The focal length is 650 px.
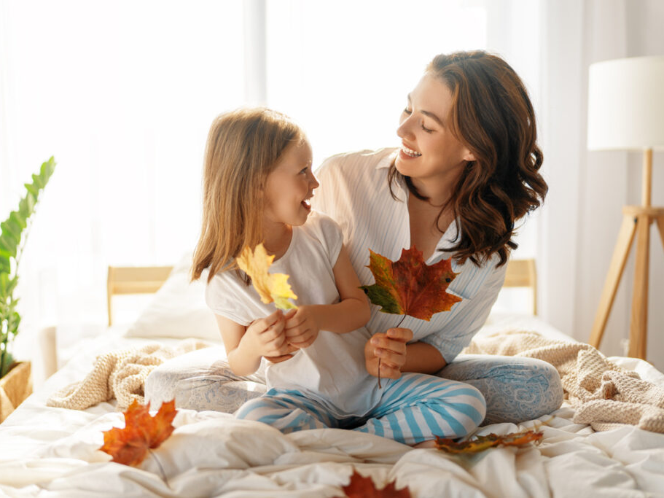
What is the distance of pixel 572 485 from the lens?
3.34 feet

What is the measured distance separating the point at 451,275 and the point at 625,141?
1468 mm

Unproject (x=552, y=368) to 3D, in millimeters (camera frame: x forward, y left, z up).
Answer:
(1451, -492, -266)

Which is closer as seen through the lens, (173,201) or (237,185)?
(237,185)

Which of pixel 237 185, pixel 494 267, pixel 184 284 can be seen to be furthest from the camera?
pixel 184 284

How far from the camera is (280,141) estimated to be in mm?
1228

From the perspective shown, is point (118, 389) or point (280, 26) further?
point (280, 26)

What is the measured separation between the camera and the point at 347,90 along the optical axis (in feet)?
9.07

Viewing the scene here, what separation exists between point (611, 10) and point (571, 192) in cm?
76

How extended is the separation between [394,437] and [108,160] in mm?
1981

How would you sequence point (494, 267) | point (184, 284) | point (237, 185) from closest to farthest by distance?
1. point (237, 185)
2. point (494, 267)
3. point (184, 284)

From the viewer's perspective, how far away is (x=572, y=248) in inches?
110

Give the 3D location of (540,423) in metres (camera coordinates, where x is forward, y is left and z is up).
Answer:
(1.34, -0.43, -0.36)

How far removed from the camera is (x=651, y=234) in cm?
286

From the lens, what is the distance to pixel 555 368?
1552 mm

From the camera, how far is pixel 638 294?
2.43m

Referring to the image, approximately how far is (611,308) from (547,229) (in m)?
0.42

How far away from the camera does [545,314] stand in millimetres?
2847

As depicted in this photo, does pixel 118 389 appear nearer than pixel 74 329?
Yes

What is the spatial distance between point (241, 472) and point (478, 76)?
902mm

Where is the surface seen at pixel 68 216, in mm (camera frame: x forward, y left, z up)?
(2739, 1111, 135)

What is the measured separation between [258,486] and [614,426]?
2.43 feet

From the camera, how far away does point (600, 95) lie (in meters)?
2.30
